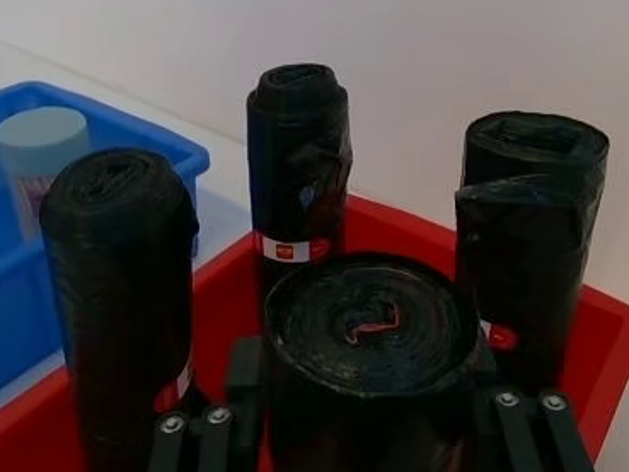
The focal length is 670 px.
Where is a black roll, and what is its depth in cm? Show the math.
Position in the image: (529, 193)
Edge pixels: (457, 239), (585, 260)
Size in pixels = √((585 − 457)² + (260 − 239)²) = 130 px
True size ≈ 4.4 cm
Depth = focal length × true size / size in pixels = 670 × 4.4 / 130 = 22.7 cm
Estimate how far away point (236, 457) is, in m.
0.14
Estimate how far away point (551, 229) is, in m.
0.22
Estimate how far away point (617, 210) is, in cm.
38.2
